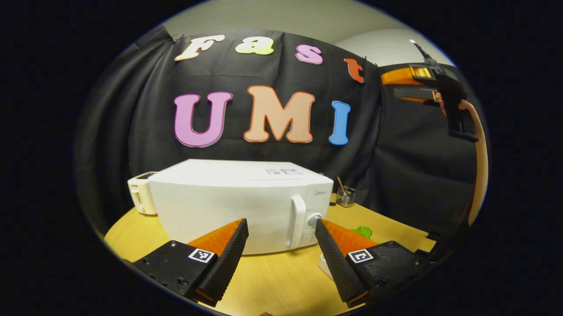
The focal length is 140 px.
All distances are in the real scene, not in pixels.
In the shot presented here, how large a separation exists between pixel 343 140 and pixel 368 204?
0.650 metres

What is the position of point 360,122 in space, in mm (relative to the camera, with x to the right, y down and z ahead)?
(494, -272, 756)

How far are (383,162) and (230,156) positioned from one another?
3.151 ft

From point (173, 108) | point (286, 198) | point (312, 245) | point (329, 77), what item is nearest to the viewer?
point (286, 198)

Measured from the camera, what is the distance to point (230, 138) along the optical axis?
1.886 feet

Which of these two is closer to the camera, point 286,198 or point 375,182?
point 286,198

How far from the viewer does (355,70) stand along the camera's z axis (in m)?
0.690

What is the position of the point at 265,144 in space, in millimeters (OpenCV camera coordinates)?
(-71, -82, 620)

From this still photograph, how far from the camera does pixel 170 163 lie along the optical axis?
1.703 feet

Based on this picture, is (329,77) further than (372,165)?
No

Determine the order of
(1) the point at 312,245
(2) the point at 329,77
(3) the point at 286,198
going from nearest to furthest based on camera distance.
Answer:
(3) the point at 286,198
(1) the point at 312,245
(2) the point at 329,77

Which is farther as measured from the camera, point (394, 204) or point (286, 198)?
point (394, 204)

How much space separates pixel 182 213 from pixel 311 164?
62.9 cm

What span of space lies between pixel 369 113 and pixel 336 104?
28.2 centimetres

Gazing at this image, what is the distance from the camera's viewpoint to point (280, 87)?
0.592m

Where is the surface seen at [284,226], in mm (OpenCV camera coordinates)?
(7, 160, 270)

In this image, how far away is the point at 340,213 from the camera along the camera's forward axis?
1.850ft

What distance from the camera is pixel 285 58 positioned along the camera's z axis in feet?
1.880

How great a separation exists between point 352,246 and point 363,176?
38.77 inches

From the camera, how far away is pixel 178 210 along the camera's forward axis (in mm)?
202

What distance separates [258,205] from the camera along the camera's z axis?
0.246m

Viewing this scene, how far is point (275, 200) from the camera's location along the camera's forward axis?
0.831ft

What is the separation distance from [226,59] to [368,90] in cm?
93.5
